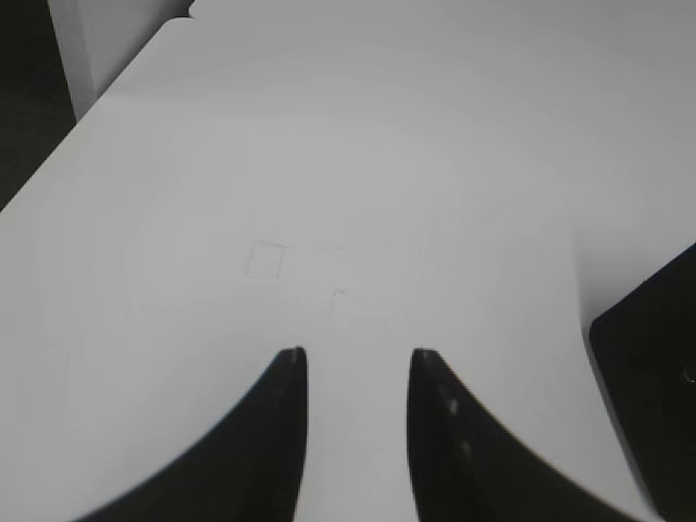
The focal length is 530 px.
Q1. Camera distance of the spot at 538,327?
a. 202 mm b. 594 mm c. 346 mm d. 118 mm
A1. c

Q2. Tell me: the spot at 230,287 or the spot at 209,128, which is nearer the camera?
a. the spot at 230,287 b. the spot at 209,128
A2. a

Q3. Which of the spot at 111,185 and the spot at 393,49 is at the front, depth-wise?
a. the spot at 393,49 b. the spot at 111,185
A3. b

